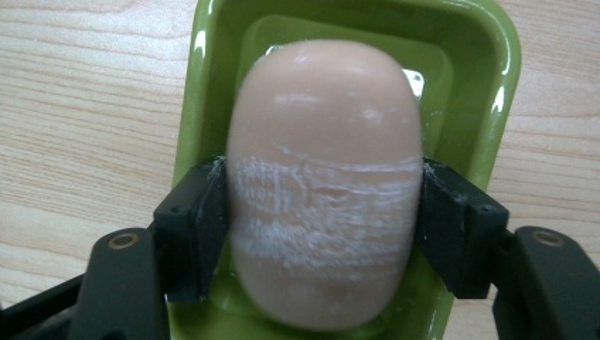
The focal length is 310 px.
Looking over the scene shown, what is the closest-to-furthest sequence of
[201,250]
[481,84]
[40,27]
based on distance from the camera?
[201,250] → [481,84] → [40,27]

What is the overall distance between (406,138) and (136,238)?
0.065 m

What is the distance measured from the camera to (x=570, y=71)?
0.117 m

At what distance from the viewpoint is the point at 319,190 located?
0.245ft

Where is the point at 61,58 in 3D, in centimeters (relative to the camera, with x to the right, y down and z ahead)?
(-9.6, -4.5, 12.3)

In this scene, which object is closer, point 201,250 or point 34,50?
point 201,250

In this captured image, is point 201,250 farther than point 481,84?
No

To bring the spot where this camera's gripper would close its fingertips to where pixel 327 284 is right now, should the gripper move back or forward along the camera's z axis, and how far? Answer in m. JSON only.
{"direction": "back", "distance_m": 0.032}

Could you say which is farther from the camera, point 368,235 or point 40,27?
point 40,27

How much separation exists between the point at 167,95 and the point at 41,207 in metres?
0.077

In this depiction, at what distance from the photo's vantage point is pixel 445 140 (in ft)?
0.356

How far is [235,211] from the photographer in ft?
0.272

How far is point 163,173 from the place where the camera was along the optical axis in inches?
5.03

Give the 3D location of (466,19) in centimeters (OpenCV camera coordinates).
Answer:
(4.7, -4.2, 8.6)

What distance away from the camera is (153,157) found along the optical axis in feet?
0.417

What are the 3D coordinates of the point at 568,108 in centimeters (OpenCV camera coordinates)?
(10.5, -2.4, 11.9)

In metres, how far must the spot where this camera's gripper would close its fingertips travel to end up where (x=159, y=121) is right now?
0.072

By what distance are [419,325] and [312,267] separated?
0.053 m

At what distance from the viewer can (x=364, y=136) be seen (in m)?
0.072

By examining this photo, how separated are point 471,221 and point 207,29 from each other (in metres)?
0.081

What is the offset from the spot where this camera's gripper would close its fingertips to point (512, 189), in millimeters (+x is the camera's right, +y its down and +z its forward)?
(78, 1, 12)

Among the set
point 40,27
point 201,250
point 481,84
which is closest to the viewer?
point 201,250

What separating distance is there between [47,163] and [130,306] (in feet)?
0.389

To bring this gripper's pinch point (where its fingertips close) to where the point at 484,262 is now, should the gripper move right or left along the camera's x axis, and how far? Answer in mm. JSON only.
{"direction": "right", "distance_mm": 34}

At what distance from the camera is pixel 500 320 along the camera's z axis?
0.226 feet

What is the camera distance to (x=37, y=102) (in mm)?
127
